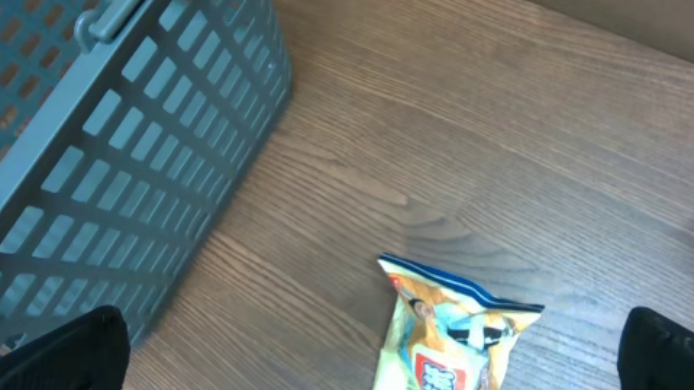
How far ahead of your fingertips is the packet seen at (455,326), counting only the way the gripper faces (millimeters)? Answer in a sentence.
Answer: In the gripper's forward direction, the gap from the tips to the packet seen at (455,326) measures 193 mm.
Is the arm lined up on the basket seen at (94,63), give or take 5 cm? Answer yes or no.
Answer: No.
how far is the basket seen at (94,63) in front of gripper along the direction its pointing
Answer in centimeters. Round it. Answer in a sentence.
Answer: In the gripper's forward direction, the gap from the tips to the basket seen at (94,63) measures 15 cm.
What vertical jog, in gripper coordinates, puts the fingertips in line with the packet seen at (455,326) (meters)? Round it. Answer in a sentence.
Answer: The gripper's vertical error to the packet seen at (455,326), expressed in its own frame, is 0.19 m down.
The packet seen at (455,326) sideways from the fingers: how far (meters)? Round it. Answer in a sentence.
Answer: In the left-right direction, the packet seen at (455,326) is displaced from the claw by 0.07 m to the right.
